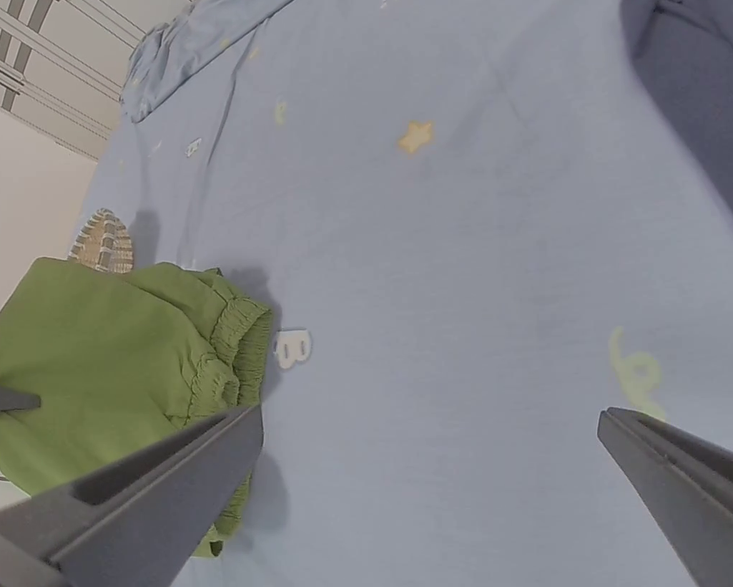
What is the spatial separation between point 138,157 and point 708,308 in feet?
3.21

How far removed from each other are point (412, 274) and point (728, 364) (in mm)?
192

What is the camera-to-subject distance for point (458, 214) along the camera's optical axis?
0.24 metres

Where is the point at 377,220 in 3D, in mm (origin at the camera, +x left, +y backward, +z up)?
(-8, -280, 56)

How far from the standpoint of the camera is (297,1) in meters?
0.53

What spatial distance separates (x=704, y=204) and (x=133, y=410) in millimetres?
410

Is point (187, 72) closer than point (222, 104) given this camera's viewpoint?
No

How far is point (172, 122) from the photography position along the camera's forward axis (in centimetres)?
69.2

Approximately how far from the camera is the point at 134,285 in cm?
31.1

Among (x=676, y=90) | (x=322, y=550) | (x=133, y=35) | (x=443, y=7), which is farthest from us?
(x=133, y=35)

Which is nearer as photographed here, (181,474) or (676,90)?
(181,474)

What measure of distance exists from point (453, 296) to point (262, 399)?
0.18m

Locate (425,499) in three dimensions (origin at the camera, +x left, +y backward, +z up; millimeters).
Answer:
(-32, -207, -122)

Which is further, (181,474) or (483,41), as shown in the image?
(483,41)

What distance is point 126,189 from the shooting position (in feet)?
2.39

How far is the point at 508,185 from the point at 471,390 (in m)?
0.13

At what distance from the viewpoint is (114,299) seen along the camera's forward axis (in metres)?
0.29

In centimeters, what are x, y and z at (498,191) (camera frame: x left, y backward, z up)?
(-8.5, -22.4, 6.5)

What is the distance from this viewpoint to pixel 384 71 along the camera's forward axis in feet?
1.06

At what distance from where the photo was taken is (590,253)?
0.591 ft

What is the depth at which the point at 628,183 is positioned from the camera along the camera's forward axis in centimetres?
17.3

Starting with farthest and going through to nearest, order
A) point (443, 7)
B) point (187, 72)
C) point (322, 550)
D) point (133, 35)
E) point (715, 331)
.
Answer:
point (133, 35) > point (187, 72) > point (443, 7) > point (322, 550) > point (715, 331)

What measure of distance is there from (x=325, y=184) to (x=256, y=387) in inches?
7.29
